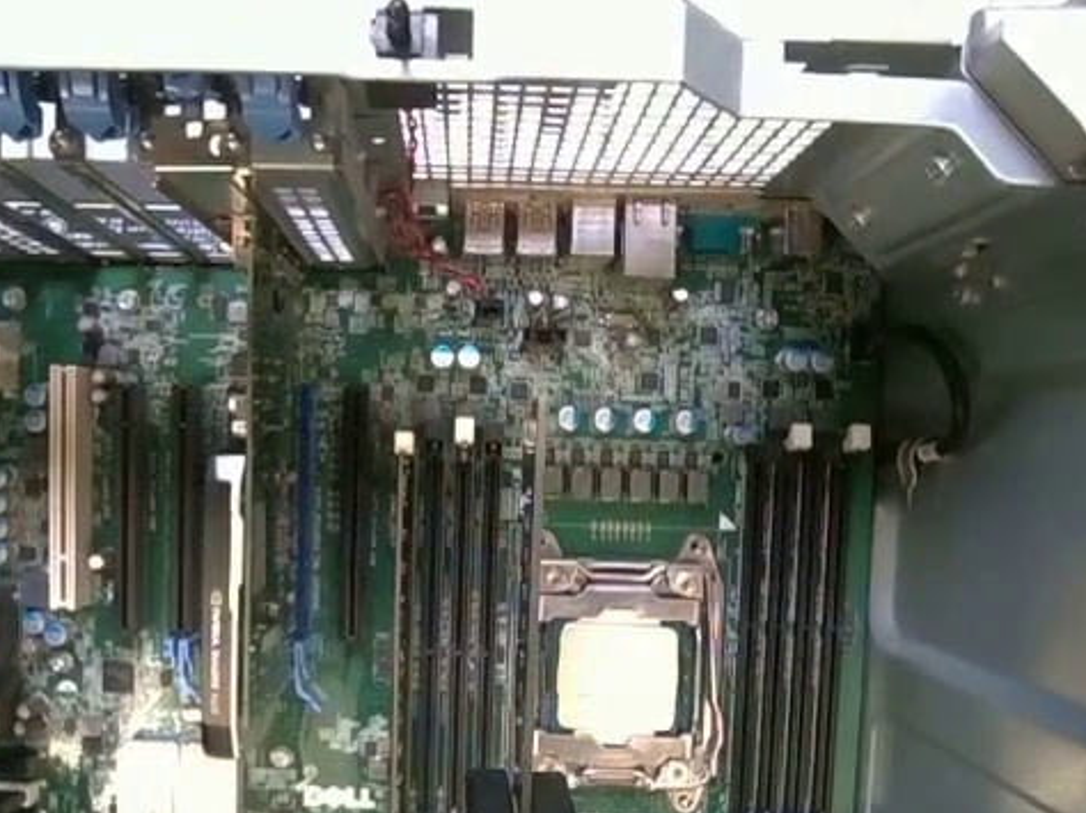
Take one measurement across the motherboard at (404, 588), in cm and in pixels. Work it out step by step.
True size ≈ 30.5 cm
Endpoints: (24, 607), (864, 566)
Apparent size = √((864 − 24)² + (607 − 566)²) = 841 px
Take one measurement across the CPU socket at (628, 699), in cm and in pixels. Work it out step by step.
True size ≈ 8.2 cm
Endpoints: (626, 787), (632, 562)
Apparent size = √((632 − 626)² + (787 − 562)²) = 225 px
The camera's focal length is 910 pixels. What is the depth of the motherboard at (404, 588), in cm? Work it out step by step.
Depth = focal length × true size ÷ apparent size = 910 × 30.5 ÷ 841 = 33.0 cm
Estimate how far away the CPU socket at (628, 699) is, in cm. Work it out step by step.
Depth = focal length × true size ÷ apparent size = 910 × 8.2 ÷ 225 = 33.2 cm
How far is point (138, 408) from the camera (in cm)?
31.9
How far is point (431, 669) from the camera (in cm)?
32.8
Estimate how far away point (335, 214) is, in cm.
24.8
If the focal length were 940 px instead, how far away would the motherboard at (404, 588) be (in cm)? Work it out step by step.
Depth = focal length × true size ÷ apparent size = 940 × 30.5 ÷ 841 = 34.1 cm
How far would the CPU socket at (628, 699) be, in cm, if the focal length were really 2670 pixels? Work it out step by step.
Depth = focal length × true size ÷ apparent size = 2670 × 8.2 ÷ 225 = 97.3 cm
